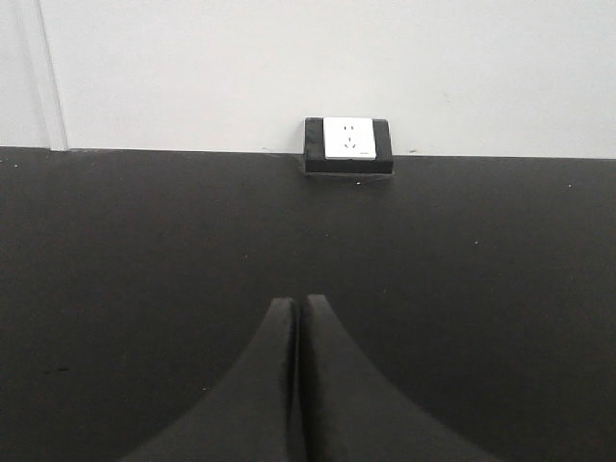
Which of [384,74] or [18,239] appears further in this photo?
[384,74]

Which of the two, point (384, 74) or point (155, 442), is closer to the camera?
point (155, 442)

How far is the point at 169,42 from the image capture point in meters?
0.78

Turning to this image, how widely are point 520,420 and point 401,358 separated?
0.10 m

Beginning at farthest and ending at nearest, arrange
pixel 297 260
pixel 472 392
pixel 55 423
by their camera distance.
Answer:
pixel 297 260
pixel 472 392
pixel 55 423

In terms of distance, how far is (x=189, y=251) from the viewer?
0.57 meters

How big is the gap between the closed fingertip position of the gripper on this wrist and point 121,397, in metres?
0.32

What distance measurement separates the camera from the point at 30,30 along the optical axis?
75.5 cm

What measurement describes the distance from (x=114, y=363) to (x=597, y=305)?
484 millimetres

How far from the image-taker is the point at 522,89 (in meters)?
0.83

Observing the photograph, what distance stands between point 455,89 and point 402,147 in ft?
0.44

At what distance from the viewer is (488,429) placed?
1.196 ft

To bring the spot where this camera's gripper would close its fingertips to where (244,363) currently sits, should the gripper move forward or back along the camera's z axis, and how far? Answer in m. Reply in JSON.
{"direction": "back", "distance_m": 0.035}

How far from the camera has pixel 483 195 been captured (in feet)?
2.41

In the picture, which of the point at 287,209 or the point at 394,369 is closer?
the point at 394,369

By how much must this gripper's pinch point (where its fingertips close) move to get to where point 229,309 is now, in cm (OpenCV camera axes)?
(-6.9, 7.0, 35.6)

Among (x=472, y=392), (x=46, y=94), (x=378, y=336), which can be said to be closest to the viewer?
(x=472, y=392)

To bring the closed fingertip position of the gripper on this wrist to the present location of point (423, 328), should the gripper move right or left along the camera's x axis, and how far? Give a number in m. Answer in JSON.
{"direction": "right", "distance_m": 0.122}

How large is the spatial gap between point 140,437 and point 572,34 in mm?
847

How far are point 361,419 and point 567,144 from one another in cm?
96.2

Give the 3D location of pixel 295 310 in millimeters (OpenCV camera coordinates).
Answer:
(-1, 22, 105)

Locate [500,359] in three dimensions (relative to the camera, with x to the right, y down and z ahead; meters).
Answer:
(0.182, 0.135, 0.430)

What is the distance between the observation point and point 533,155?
0.89 meters

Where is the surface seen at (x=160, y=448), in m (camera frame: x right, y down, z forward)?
(-0.017, 0.030, 0.060)

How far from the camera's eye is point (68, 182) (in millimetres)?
728

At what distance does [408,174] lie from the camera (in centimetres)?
79.9

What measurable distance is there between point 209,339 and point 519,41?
2.275 feet
